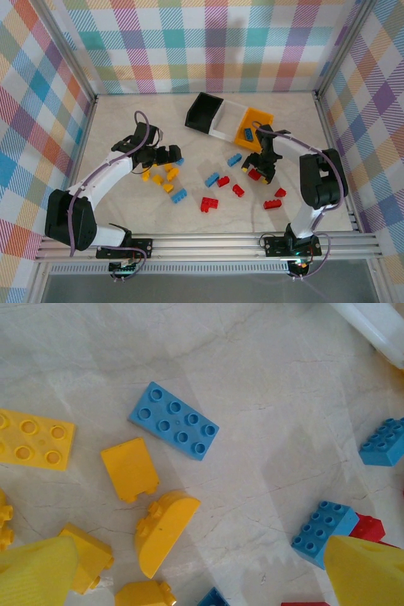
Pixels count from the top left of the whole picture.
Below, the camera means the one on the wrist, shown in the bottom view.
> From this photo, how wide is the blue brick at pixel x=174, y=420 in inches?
Approx. 1.3in
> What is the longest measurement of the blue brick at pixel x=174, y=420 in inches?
Approx. 2.5in
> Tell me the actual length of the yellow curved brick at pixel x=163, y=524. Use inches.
Approx. 2.2in
